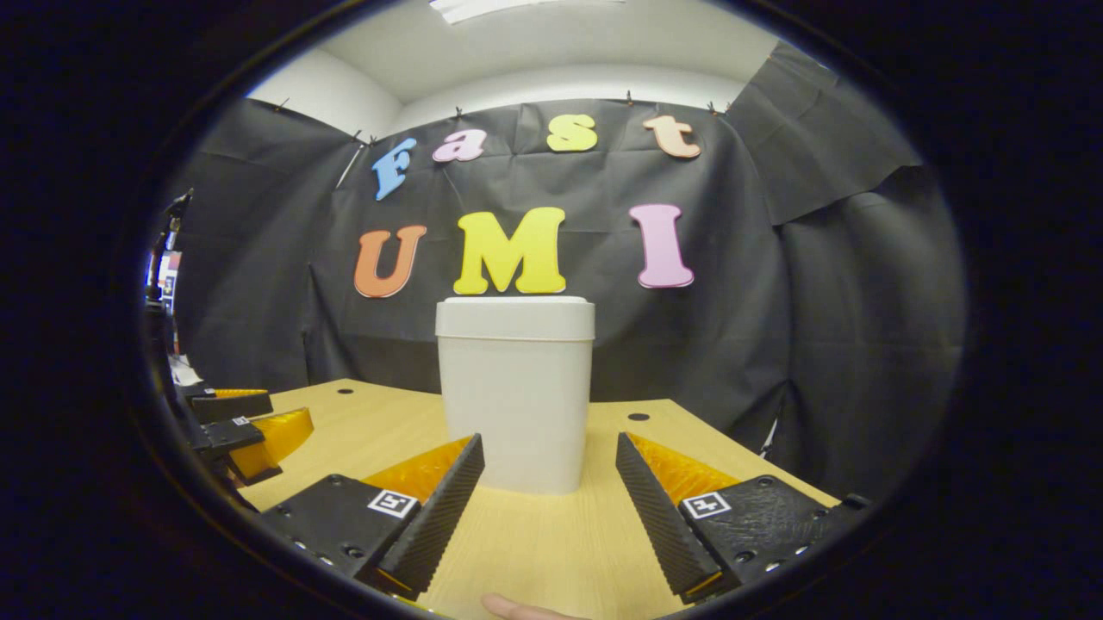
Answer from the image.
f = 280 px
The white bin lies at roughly 11.7 inches from the camera.
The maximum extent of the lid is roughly 7.3 inches.
